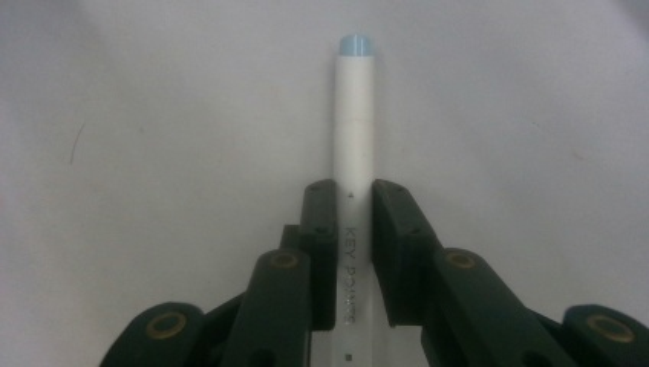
Prompt: What distance separates point <60, 84> from the camera? Use cm.
Response: 11.7 centimeters

Prompt: Estimate depth: point <355, 230>. Use cm.
Response: 8.5 centimeters

Prompt: i need the depth for point <19, 116>
Use cm.
Response: 11.6 centimeters

Prompt: Please tell me the depth of point <556, 130> as seen from the camera. Use cm.
Response: 11.4 centimeters

Prompt: Depth reading at point <573, 213>? Use cm.
Response: 11.1 centimeters

Prompt: What is the depth value of point <299, 220>? Use cm.
Response: 11.3 centimeters

Prompt: Please compute the straight-line distance between point <101, 175> and point <556, 130>. Use cm.
Response: 15.7 centimeters

